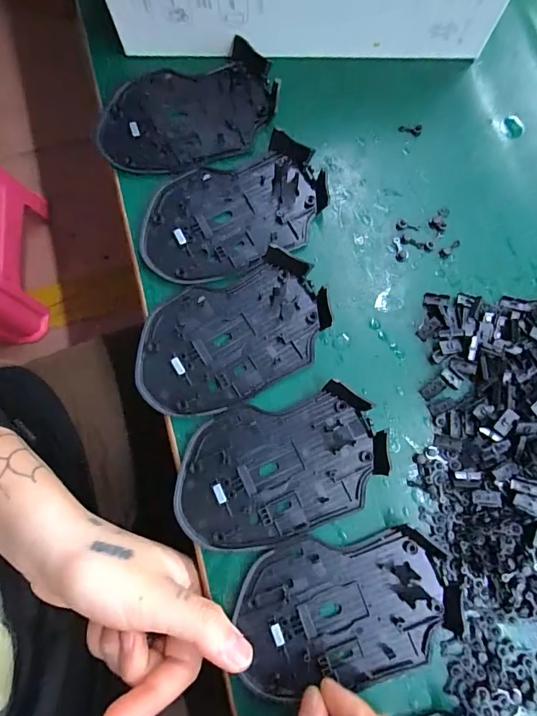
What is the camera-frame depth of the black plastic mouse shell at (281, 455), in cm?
22.1
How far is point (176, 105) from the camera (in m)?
0.26
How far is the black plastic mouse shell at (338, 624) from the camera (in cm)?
21.1
